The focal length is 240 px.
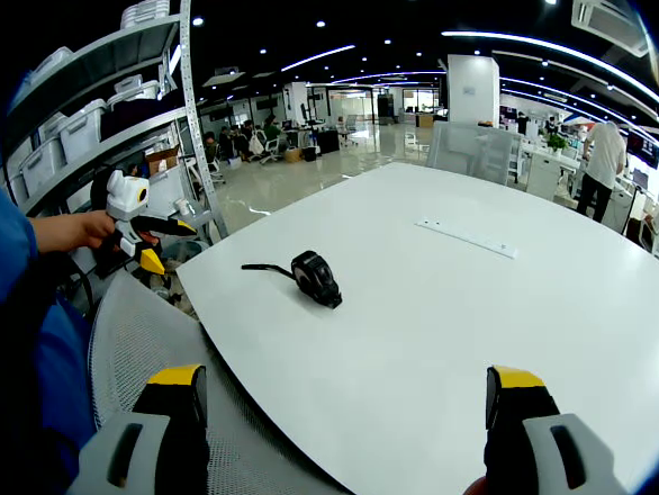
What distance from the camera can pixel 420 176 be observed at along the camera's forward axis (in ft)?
3.315

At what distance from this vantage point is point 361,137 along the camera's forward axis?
5.502m

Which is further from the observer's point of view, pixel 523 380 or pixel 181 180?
pixel 181 180

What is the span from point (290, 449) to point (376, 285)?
1.095ft

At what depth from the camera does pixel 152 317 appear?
0.930 ft

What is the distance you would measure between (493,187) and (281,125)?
5691 millimetres

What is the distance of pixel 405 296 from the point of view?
423 mm

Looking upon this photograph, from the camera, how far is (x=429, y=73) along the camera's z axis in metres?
4.851

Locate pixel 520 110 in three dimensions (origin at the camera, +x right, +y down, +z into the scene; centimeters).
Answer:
(491.2, -369.7, 396.9)

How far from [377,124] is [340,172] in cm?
313.4

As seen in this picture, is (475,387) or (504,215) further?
(504,215)

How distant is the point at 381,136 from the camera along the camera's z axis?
5478mm

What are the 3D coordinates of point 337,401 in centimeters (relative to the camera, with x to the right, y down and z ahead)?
(0.9, 20.7, 27.5)

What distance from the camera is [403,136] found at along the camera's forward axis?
5.408 metres

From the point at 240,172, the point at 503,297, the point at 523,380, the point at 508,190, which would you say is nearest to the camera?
the point at 523,380

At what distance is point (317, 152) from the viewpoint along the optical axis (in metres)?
4.851

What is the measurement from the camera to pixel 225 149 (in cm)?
564.7

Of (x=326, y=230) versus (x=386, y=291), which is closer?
(x=386, y=291)

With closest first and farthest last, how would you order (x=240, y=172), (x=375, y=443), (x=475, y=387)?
(x=375, y=443)
(x=475, y=387)
(x=240, y=172)

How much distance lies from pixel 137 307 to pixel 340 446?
33.9cm

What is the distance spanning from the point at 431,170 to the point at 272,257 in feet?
3.003

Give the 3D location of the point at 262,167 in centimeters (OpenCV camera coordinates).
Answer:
(-148.3, -178.1, 493.8)

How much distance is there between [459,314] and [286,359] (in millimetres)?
304
